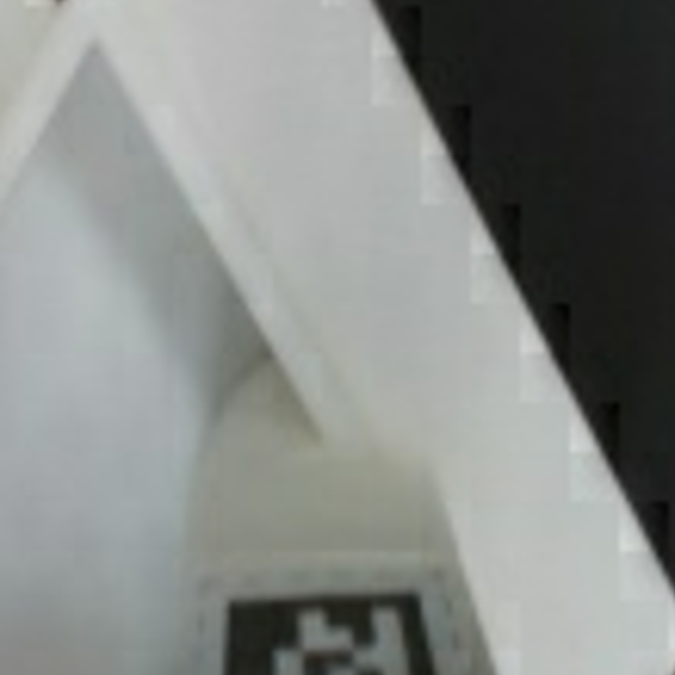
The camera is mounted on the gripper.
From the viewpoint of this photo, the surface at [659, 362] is 0.164 m away.
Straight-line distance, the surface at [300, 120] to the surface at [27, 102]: 0.033 m.
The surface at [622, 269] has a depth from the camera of 0.161 m.
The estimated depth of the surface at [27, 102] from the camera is 0.117 m.
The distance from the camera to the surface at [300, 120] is 0.121 m.
